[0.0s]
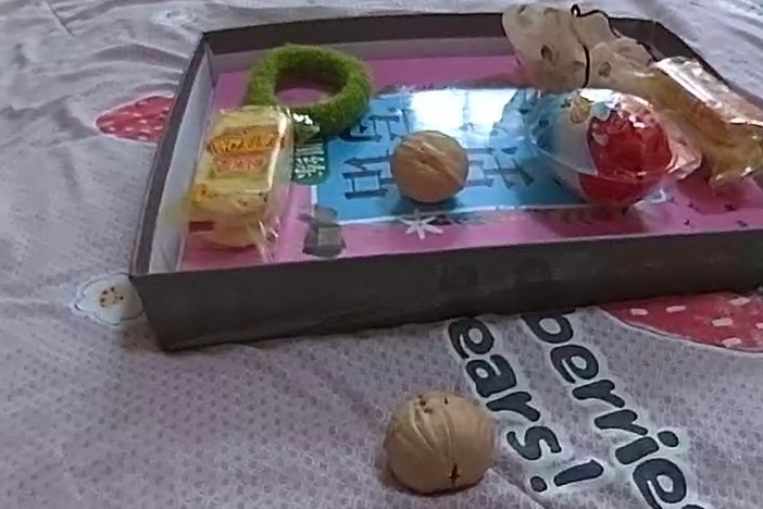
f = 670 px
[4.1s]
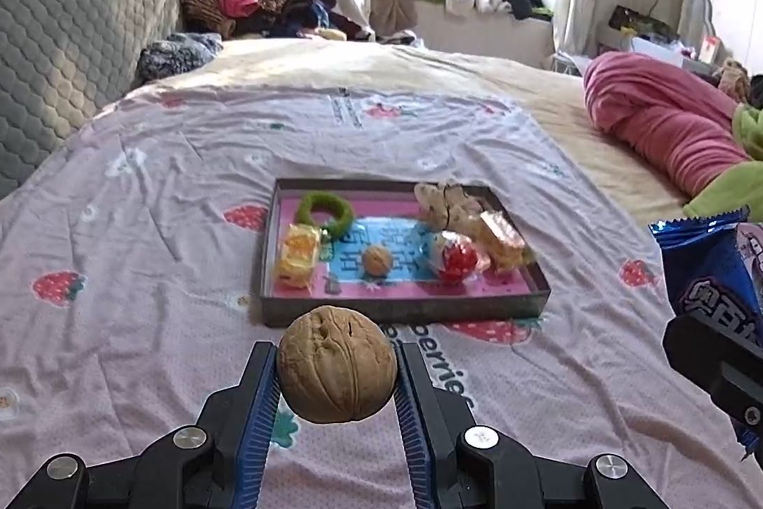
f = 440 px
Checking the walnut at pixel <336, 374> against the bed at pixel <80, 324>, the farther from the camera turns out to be the bed.
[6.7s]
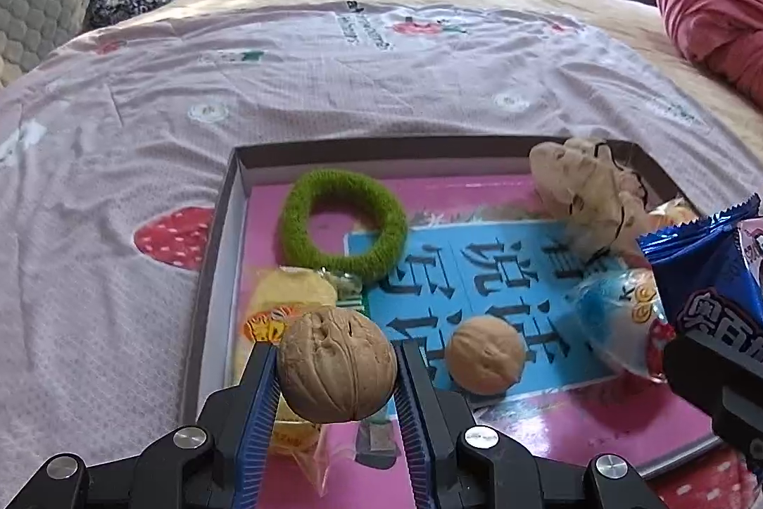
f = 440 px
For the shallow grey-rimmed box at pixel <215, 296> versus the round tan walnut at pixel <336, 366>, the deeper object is the shallow grey-rimmed box.
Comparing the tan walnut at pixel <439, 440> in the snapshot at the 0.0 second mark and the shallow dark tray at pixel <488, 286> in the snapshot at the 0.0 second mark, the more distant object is the shallow dark tray.
